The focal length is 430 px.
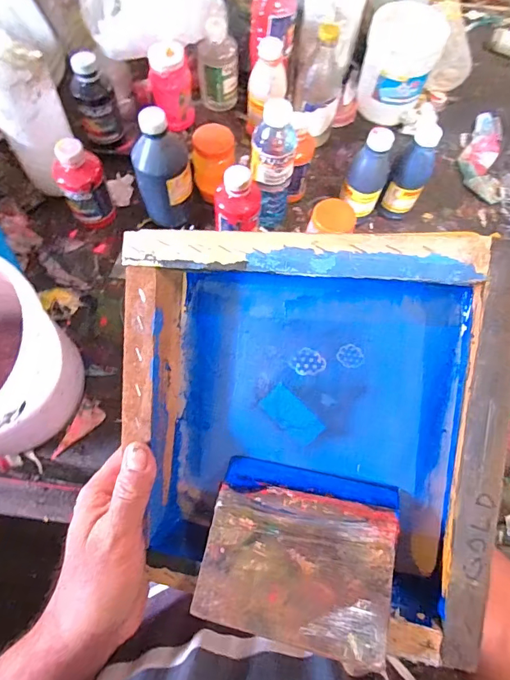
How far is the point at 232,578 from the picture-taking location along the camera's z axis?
278 millimetres

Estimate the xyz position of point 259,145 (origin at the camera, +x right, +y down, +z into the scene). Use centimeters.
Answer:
(0.5, -23.8, 53.4)

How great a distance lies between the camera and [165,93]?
25.37 inches

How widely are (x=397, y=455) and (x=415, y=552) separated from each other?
0.221ft

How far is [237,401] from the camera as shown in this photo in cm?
32.8

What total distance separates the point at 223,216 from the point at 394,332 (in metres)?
0.343

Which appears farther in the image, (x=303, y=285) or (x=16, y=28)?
(x=16, y=28)

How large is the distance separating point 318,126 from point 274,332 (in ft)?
1.551

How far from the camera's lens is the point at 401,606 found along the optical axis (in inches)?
10.74

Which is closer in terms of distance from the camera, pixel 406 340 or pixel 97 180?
pixel 406 340

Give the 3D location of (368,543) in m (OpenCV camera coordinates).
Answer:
(0.071, 0.128, 0.273)

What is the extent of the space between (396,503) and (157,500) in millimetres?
172

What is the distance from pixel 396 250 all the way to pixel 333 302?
0.209 ft

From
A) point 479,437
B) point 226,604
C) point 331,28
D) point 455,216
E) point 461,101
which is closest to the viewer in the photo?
point 479,437

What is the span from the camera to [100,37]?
2.056ft

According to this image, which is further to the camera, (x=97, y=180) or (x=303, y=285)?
(x=97, y=180)

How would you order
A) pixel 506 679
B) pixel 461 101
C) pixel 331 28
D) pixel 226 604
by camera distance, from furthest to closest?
pixel 461 101, pixel 331 28, pixel 506 679, pixel 226 604

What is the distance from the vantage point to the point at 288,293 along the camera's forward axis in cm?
31.0

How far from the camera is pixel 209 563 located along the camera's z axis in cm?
28.5

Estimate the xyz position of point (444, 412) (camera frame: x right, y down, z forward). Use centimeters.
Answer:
(12.5, 4.8, 28.8)

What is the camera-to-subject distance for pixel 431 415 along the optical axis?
29.0 centimetres

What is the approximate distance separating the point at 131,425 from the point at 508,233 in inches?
25.48

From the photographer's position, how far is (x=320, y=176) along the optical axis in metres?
0.703
